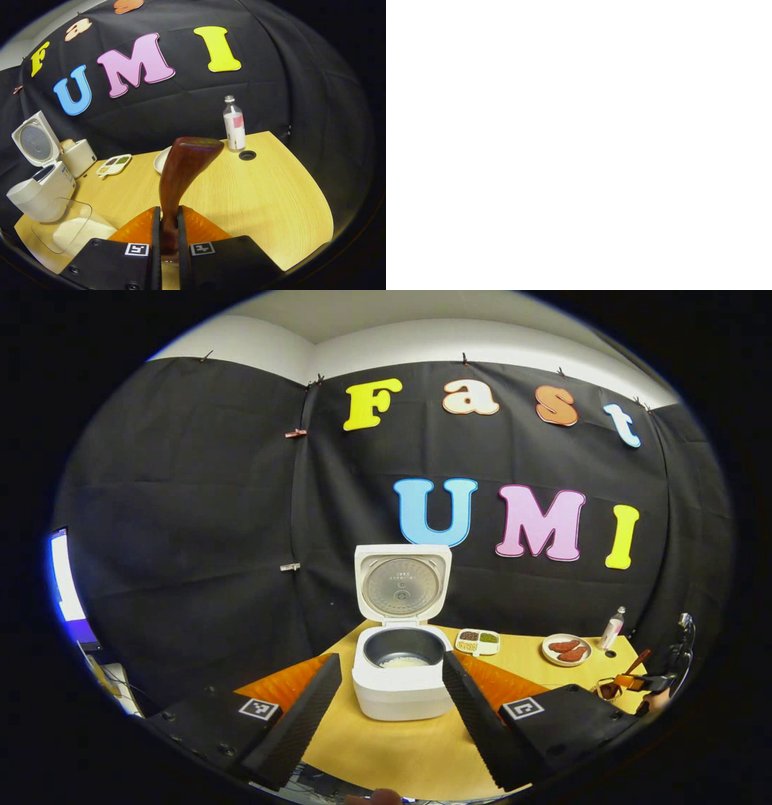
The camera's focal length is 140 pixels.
sensor-to-pale wooden table at (262, 194) distance (cm) = 26.0
lens-to-bottle at (235, 125) distance (cm) = 39.4
estimated depth of the white plate at (160, 160) (cm) = 49.2
estimated depth of the wooden spoon at (184, 172) (cm) = 8.7
point (271, 196) depth (cm) = 24.7
proximity winner point (221, 209) vs point (137, 98) = point (221, 209)
